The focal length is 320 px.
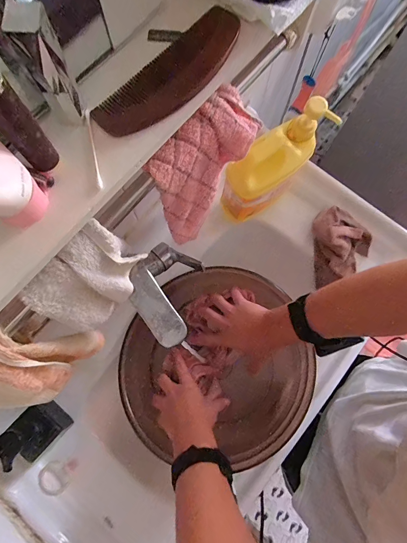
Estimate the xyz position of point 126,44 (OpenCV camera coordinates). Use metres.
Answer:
(-0.069, -0.205, 0.289)

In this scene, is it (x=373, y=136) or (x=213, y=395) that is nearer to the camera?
(x=213, y=395)

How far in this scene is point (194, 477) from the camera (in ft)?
1.195

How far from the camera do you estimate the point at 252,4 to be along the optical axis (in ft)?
0.930

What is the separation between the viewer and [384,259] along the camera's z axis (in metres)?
0.617

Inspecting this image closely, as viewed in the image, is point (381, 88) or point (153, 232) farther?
point (381, 88)

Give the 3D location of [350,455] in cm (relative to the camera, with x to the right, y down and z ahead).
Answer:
(21.0, 26.3, 45.9)

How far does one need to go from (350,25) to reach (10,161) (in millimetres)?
608

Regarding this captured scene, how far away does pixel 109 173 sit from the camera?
0.260 m

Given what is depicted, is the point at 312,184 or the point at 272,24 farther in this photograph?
the point at 312,184

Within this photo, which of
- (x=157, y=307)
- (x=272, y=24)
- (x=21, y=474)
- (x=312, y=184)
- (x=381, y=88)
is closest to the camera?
(x=272, y=24)

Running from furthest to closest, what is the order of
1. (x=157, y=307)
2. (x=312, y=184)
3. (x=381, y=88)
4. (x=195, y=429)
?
(x=381, y=88), (x=312, y=184), (x=195, y=429), (x=157, y=307)

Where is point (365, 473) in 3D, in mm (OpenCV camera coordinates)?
(208, 260, 412)

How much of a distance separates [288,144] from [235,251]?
1.017 feet

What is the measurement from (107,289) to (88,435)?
0.369 meters

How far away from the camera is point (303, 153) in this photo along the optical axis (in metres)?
0.492

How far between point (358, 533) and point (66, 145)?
0.525 metres

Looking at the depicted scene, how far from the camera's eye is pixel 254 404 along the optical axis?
60.4 cm

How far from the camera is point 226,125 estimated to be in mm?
350

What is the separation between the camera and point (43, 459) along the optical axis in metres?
0.547

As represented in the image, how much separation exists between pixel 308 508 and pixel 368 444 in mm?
174

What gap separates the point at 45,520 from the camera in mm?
508

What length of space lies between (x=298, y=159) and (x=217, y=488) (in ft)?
1.491
